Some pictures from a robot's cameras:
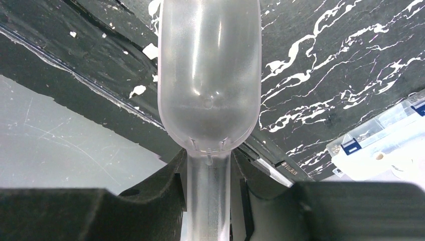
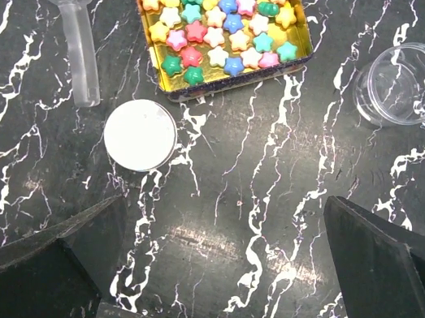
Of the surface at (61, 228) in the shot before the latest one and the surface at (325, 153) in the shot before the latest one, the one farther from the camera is the surface at (325, 153) in the shot before the latest one.
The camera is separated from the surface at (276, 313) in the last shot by 0.41 m.
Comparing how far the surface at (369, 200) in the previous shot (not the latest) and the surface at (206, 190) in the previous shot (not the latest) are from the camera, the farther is the surface at (206, 190) in the previous shot (not the latest).
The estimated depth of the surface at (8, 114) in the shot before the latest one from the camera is 0.28 m.
